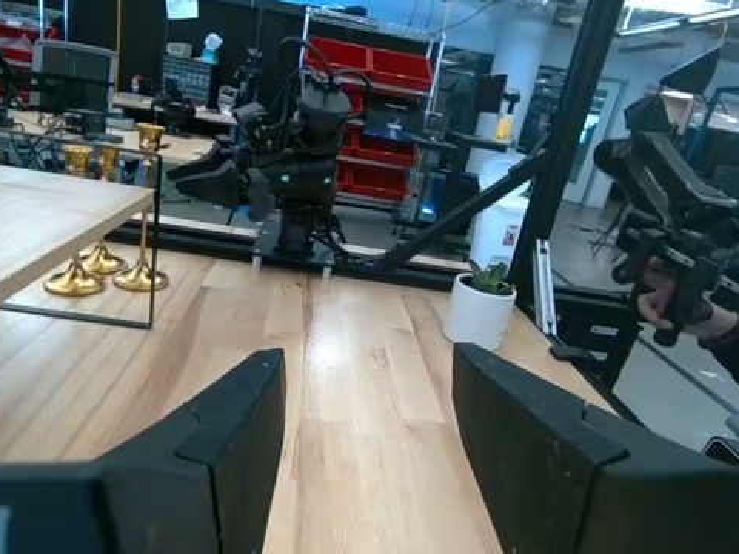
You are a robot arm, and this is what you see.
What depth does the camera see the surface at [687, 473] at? Approximately 5.0 centimetres
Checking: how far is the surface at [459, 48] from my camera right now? Approximately 450.0 centimetres
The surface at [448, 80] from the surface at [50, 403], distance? Approximately 469.8 centimetres
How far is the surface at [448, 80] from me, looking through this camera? Approximately 457.0 centimetres
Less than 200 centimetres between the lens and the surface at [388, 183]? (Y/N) N
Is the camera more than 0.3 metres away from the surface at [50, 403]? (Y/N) Y
